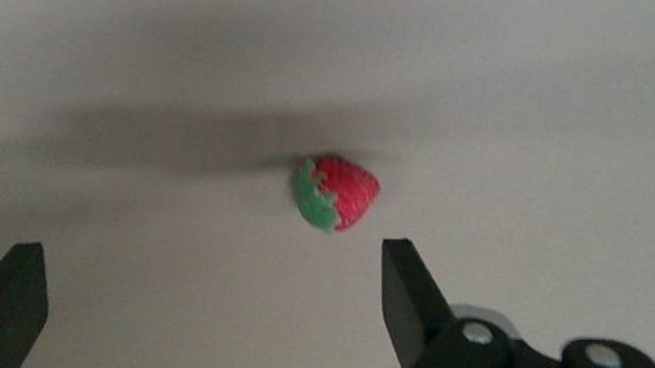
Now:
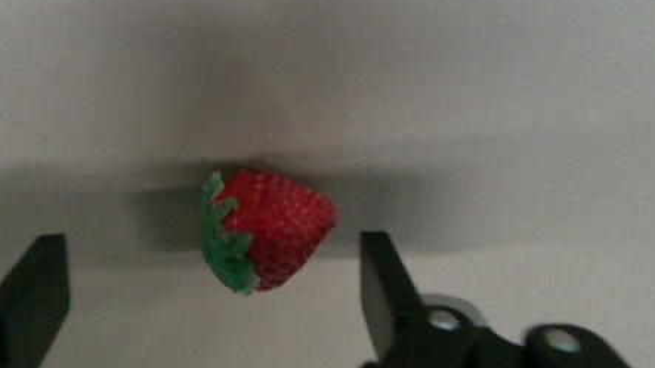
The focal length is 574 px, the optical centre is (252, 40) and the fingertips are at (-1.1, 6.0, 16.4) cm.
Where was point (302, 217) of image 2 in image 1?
[363, 185]
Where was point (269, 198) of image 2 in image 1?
[343, 175]
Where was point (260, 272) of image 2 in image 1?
[342, 216]
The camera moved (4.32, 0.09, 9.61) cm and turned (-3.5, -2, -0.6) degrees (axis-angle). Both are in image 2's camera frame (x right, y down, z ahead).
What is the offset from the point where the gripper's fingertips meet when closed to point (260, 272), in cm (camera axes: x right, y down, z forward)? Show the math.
Same point in image 1: (342, 216)
Lens distortion: small
Without the rotation = (342, 216) rotated by (3.5, 2, 0.6) degrees = (359, 180)
Disparity in x = 359 − 260 = 99 px
Pixels from centre = 359 − 252 = 107 px
Depth = (focal length × move right − pixels from centre × move ahead) / disparity = (574 × 4.32 − 107 × 9.61) / 99 = (2479.68 − 1028.27) / 99 = 1451.41 / 99 = 14.7 cm
Right of the camera = (x − centre x) × depth / focal length = (260 − 252) × 14.7 / 574 = 0.2 cm
Down from the camera = (y − centre y) × depth / focal length = (272 − 40) × 14.7 / 574 = 5.9 cm
Offset = (right, down, depth) − fingertips = (0.2, 5.9, 14.7) − (-1.1, 6.0, 16.4) = (1.3, -0.1, -1.7) cm
If I closed now, would that point be between the fingertips? yes
